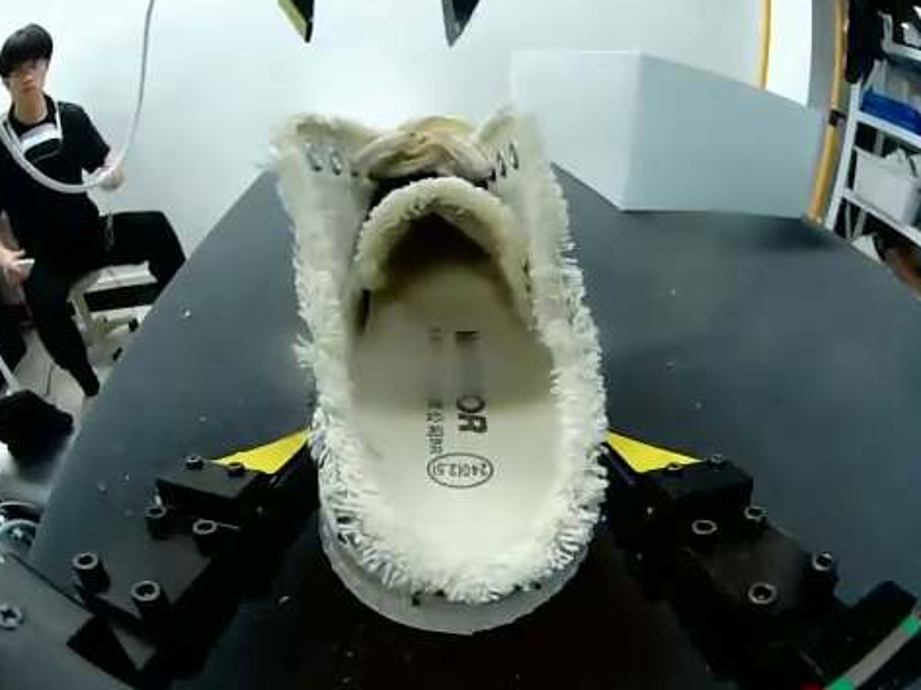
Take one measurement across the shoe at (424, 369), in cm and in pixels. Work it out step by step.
True span ≈ 6.8 cm
Edge pixels: (315, 383), (598, 347)
Span in the image = √((598 − 315)² + (383 − 347)²) = 285 px
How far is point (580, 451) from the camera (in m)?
0.078
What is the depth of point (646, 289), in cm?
22.4
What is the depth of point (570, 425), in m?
0.084
